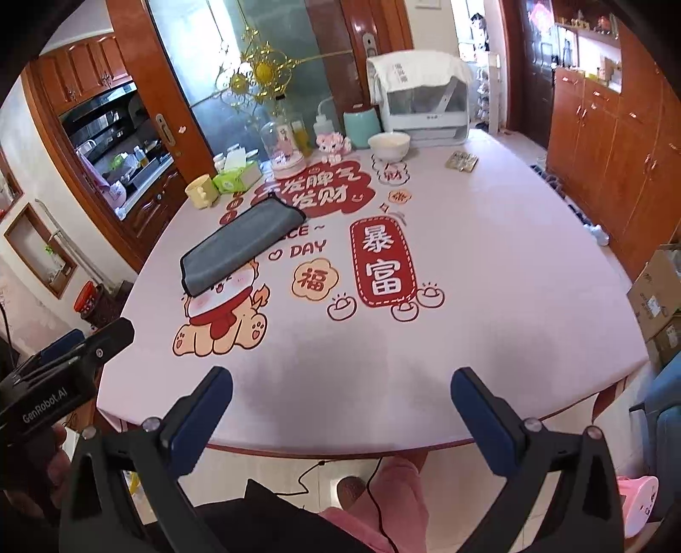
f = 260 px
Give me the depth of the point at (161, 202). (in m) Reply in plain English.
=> I'd estimate 1.478 m.
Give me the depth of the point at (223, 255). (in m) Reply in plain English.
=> I'd estimate 0.513 m.
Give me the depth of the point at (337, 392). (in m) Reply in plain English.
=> I'd estimate 0.315 m.
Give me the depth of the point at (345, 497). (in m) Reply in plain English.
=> I'd estimate 0.717 m.
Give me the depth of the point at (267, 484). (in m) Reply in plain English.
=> I'd estimate 0.856 m.
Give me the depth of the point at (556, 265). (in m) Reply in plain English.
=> I'd estimate 0.343 m.
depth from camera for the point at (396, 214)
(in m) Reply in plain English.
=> I'd say 0.498 m.
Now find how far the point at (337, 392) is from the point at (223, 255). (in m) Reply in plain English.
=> 0.378 m or so.
